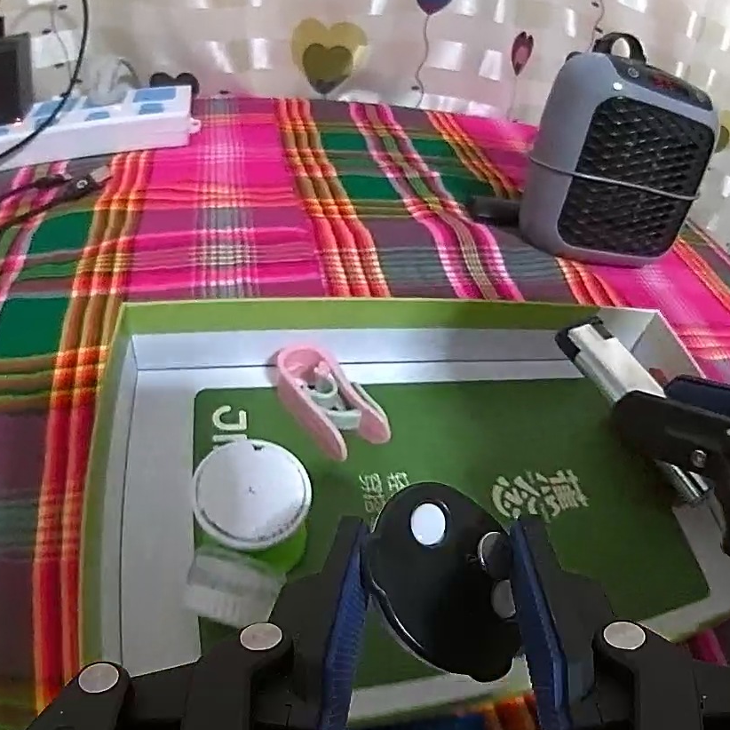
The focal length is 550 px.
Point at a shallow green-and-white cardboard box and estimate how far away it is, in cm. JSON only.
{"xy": [122, 480], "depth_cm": 16.0}
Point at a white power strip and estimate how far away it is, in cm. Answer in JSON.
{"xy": [46, 138], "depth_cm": 27.9}
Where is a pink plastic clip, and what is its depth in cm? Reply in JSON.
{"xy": [330, 402], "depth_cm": 19.5}
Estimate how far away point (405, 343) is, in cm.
22.6
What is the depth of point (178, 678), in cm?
6.9
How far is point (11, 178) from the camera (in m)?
0.27
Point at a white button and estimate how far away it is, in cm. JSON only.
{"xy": [427, 524], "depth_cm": 11.2}
